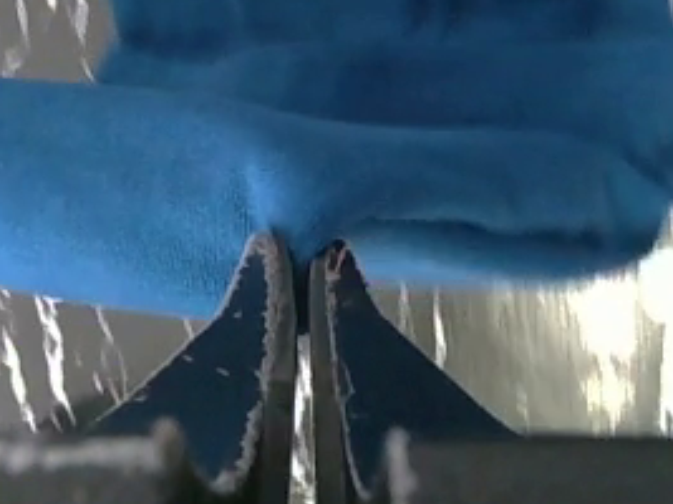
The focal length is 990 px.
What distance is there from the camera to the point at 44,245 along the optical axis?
0.667 feet

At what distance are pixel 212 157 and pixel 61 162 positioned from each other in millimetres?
41

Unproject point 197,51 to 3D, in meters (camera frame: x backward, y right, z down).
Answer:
(-0.338, -0.048, -0.070)

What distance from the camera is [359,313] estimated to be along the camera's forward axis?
11.2 centimetres

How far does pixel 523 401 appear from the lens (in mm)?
323

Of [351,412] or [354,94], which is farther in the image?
[354,94]

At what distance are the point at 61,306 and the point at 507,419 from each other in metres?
0.23

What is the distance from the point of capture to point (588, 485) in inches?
1.35

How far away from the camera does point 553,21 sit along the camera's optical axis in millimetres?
261

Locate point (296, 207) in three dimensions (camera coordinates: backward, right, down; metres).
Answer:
(-0.157, -0.006, -0.007)

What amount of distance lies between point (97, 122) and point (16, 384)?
333 mm

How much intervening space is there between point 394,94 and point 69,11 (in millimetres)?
175

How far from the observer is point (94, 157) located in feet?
0.64

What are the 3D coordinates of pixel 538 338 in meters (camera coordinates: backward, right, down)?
(-0.312, 0.062, 0.026)

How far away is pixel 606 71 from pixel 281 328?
172mm

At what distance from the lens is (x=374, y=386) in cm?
9.1

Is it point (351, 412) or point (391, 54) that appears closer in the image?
point (351, 412)

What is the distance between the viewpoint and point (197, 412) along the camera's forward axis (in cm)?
8.6

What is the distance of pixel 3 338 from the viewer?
49.4 centimetres

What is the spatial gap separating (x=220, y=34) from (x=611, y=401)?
172mm
